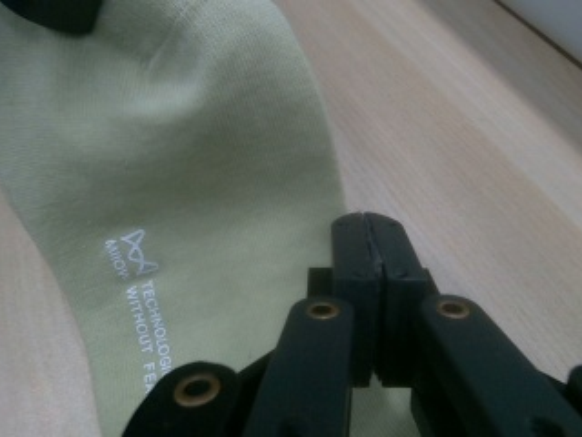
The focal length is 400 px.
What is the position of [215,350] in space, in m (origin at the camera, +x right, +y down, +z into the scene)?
(-0.018, 0.033, 0.100)

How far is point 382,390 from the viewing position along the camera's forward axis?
0.090 metres

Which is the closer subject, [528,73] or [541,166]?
[541,166]

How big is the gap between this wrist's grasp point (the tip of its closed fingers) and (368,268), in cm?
4.0

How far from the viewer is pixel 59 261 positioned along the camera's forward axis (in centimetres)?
10.7

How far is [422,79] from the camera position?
15.6 cm

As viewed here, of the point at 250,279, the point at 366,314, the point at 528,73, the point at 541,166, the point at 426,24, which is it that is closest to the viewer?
the point at 366,314

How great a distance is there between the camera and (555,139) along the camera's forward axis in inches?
5.29

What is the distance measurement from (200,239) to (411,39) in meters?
0.130

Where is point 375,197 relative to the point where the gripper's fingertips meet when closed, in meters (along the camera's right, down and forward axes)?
(0.010, -0.014, 0.021)

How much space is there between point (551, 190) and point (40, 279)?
0.551 feet

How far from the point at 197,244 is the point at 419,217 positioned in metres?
0.069

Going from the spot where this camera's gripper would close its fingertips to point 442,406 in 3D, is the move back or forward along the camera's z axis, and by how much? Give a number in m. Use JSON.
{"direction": "back", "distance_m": 0.054}

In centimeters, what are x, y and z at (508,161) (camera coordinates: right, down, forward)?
(7.7, -2.0, 13.2)

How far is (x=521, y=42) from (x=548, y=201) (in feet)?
0.266

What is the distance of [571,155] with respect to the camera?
0.130 metres

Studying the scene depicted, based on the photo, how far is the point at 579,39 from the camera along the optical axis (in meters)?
0.140

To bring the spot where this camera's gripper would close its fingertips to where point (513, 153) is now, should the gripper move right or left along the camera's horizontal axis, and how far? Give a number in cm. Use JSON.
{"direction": "right", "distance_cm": 6.0}

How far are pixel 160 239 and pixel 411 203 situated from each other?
78 millimetres

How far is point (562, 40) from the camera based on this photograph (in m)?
0.148

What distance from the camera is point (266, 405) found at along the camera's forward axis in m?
0.048

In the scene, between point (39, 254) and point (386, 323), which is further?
point (39, 254)

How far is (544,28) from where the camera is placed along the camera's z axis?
6.06 inches

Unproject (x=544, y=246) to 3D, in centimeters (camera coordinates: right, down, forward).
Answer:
(7.9, 0.9, 11.5)

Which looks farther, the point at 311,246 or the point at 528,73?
the point at 528,73

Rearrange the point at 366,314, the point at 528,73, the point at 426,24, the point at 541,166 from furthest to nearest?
the point at 426,24 > the point at 528,73 > the point at 541,166 > the point at 366,314

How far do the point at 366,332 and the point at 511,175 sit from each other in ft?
0.306
